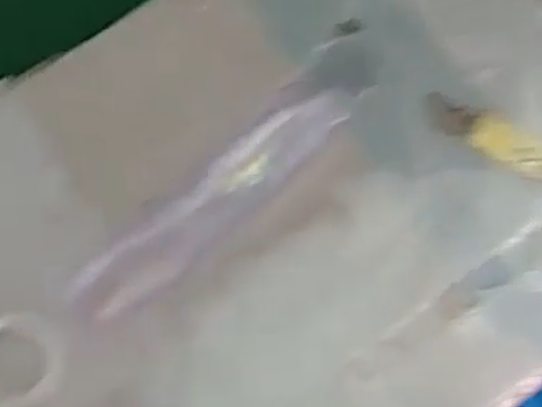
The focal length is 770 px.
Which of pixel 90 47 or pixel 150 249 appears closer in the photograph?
pixel 150 249

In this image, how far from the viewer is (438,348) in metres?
0.429

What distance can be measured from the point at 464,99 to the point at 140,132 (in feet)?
0.660

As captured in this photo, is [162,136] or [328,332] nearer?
[328,332]

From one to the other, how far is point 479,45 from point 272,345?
0.223 metres

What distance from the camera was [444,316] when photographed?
17.11 inches

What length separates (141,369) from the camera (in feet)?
1.462

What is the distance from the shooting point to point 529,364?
42.5 cm

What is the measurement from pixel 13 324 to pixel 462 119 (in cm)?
29.3

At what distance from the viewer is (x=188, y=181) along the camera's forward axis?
477mm

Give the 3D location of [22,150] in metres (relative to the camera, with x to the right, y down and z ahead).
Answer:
(-0.154, -0.032, 0.493)

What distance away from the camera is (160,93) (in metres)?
0.495

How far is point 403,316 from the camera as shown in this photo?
436 mm

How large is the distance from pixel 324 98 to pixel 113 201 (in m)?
0.144

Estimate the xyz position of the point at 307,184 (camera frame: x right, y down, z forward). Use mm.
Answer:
(23, -11, 469)

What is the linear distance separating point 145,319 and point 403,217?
6.43 inches

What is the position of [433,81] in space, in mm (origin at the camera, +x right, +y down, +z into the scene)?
(101, -75, 477)

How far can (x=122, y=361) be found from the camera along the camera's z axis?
1.466 feet

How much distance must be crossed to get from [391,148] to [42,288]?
0.223m

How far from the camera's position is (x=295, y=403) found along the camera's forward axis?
0.432 metres

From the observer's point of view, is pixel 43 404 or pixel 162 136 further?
pixel 162 136
